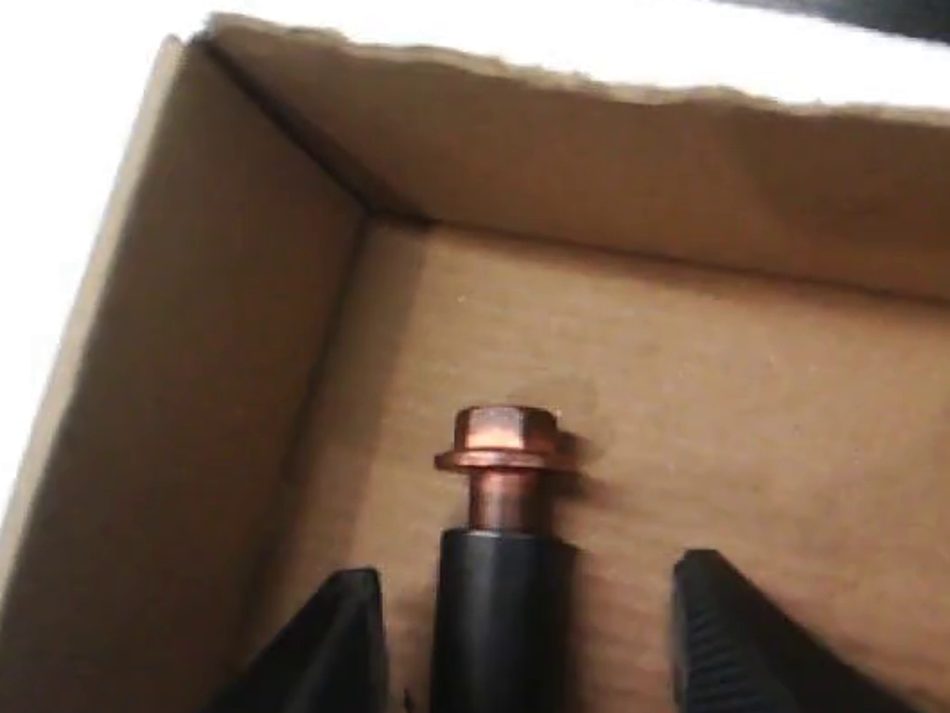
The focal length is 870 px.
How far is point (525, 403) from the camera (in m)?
0.140
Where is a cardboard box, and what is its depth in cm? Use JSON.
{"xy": [789, 313], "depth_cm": 13.4}
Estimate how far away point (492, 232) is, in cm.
14.7
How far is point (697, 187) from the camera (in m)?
0.110
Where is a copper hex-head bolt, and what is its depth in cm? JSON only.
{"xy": [509, 446], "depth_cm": 12.0}
